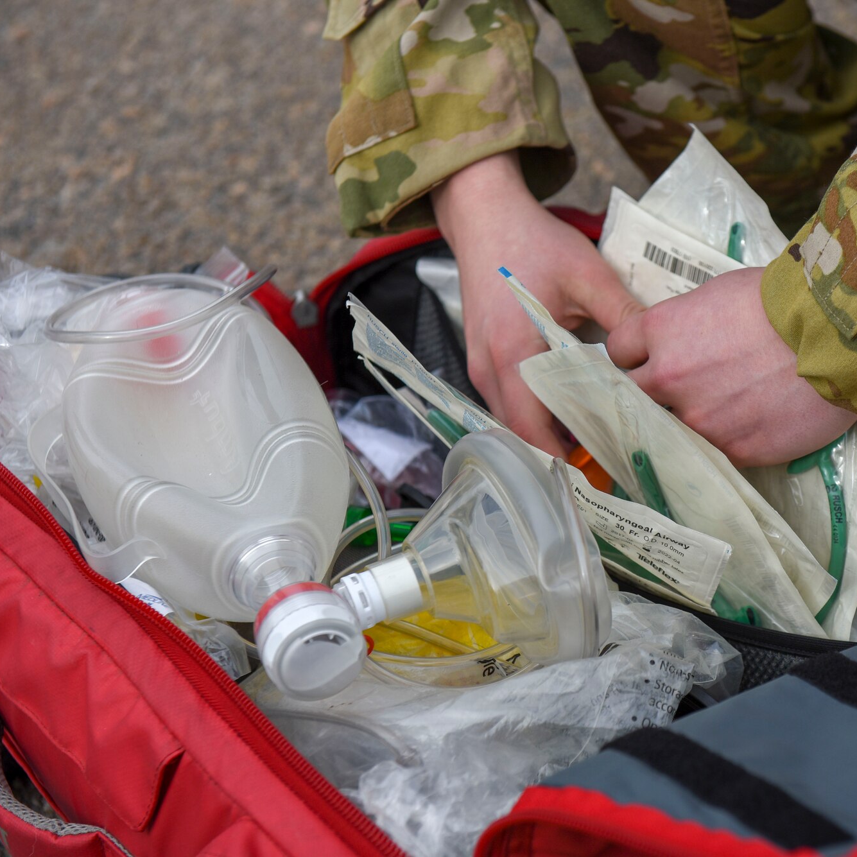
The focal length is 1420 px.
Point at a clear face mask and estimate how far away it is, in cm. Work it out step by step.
Location: (495, 556)
Edges: (344, 576), (603, 574)
Size in the image = √((603 − 344)² + (576 − 574)²) = 259 px
True size ≈ 12.2 cm
Distance from the camera = focal length × true size / size in the image = 1420 × 12.2 / 259 = 66.9 cm
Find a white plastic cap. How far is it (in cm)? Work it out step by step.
Location: (309, 642)
Edges: (284, 588), (332, 694)
Size in the image = √((332 − 284)² + (694 − 588)²) = 116 px
True size ≈ 5.1 cm
Distance from the camera = focal length × true size / size in the image = 1420 × 5.1 / 116 = 62.4 cm
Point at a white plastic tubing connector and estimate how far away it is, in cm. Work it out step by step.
Location: (382, 592)
Edges: (341, 597), (418, 585)
Size in the image = √((418 − 341)² + (597 − 585)²) = 78 px
True size ≈ 3.6 cm
Distance from the camera = focal length × true size / size in the image = 1420 × 3.6 / 78 = 65.5 cm
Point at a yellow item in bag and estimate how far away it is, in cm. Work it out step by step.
Location: (427, 638)
Edges: (364, 634), (495, 642)
Size in the image = √((495 − 364)² + (642 − 634)²) = 131 px
True size ≈ 6.9 cm
Distance from the camera = focal length × true size / size in the image = 1420 × 6.9 / 131 = 74.8 cm
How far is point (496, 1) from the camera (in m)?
0.931
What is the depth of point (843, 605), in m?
0.753
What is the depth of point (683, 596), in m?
0.742
